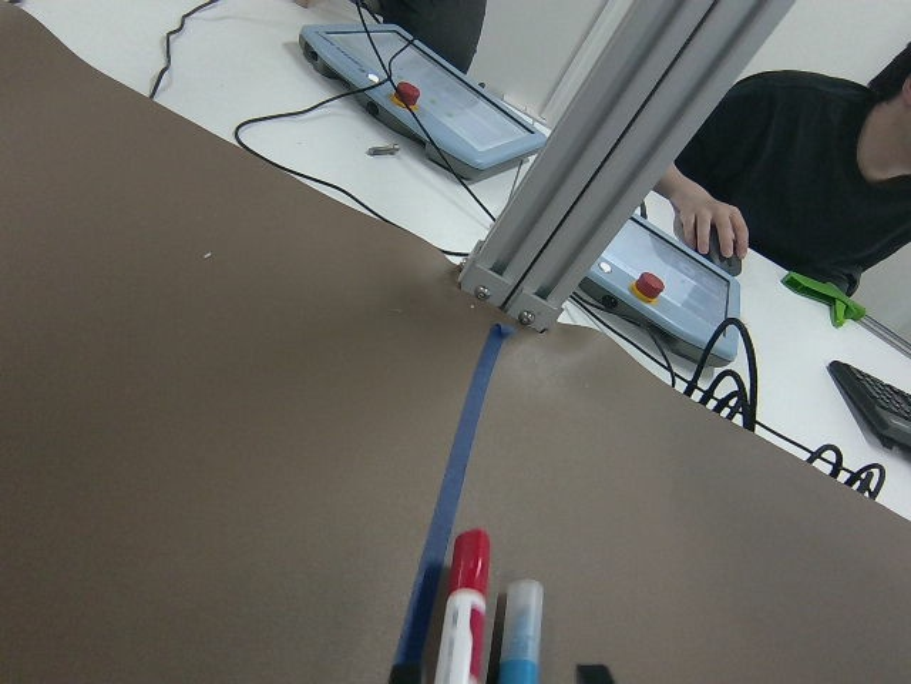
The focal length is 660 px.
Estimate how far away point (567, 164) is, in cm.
36.6
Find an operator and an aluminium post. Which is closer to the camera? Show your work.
Operator: at (804, 143), depth ≈ 114.2 cm
Aluminium post: at (598, 187), depth ≈ 37.1 cm
Comparison: 37.1 < 114.2
Answer: aluminium post
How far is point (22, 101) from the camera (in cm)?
36.3
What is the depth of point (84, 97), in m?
0.393
